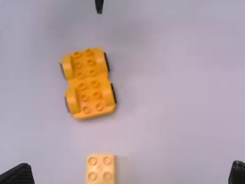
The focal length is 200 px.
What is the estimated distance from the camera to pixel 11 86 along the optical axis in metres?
0.287

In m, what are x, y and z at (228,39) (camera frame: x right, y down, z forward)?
(0.157, -0.077, 0.298)

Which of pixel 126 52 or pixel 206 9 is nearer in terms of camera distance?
pixel 126 52

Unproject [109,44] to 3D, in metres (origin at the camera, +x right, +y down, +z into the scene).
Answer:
(-0.018, -0.070, 0.305)

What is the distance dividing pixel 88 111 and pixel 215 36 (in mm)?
217

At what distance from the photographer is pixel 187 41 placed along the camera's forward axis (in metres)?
0.300

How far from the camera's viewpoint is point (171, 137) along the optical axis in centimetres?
24.7

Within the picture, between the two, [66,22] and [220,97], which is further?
[66,22]

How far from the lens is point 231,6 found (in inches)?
12.66

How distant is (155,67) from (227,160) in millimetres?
148

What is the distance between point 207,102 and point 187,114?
33 millimetres

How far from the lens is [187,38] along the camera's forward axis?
0.302 metres

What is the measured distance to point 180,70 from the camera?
0.925 ft

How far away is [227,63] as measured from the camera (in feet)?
0.927

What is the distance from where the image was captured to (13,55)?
0.306 m

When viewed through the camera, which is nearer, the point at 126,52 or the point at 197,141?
the point at 197,141

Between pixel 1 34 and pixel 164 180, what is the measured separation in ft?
1.039

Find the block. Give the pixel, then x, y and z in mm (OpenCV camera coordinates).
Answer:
(101, 176), at (-23, 92, 218)
